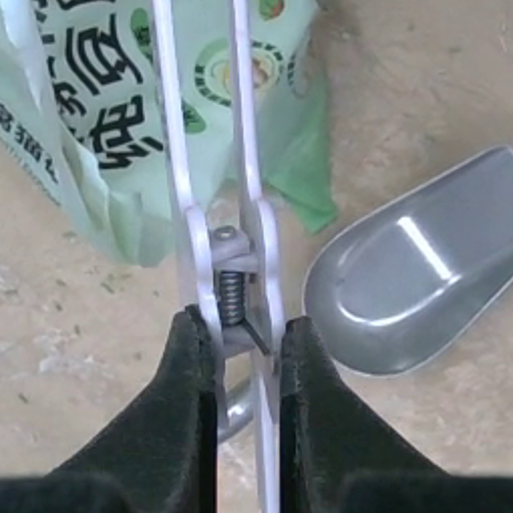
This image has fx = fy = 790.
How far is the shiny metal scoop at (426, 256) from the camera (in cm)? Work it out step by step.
Real size ≈ 7.5 cm
Opposite edges: (391, 203), (472, 323)
Size in the image = √((472 - 391)² + (323 - 203)²) = 145 px
Depth = focal length · real size / size in the image = 790 · 7.5 / 145 = 40.9 cm
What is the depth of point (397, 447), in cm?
8.5
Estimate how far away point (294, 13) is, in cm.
32.5
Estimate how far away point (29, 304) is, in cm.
45.3
